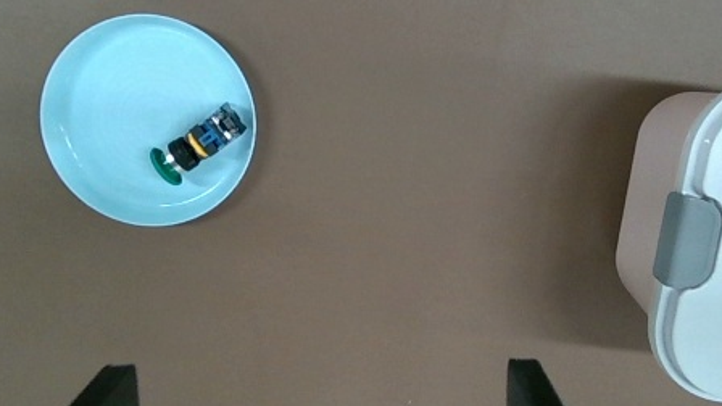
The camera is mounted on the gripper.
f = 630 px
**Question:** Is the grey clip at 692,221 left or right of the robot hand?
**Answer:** right

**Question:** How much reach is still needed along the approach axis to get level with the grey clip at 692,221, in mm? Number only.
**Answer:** 248

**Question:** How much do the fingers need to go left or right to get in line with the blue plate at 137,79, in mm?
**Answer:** 190 to the left

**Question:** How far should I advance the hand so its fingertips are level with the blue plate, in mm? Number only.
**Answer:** 389

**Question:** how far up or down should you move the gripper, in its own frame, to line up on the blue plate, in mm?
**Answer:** 78 up

